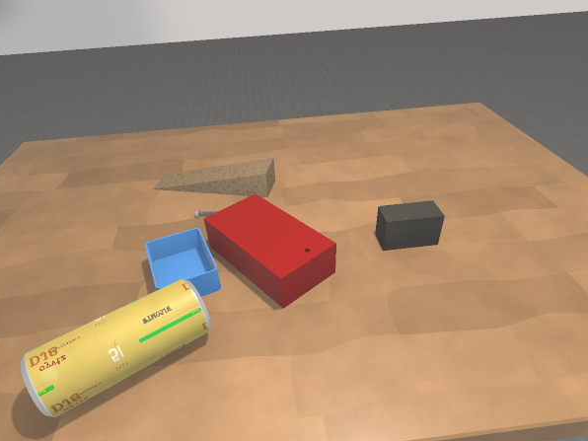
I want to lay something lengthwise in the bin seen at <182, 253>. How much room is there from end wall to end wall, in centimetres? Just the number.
7.5

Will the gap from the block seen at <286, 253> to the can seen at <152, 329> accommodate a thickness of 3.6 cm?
yep

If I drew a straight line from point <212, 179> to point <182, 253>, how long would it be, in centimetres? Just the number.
13.7

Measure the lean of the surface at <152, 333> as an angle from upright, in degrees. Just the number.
36

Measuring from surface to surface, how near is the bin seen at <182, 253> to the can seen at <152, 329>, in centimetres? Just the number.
0.9

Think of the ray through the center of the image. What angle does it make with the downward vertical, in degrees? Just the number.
54

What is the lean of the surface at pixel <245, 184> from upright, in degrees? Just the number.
0

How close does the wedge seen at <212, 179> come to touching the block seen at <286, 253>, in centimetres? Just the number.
5.4

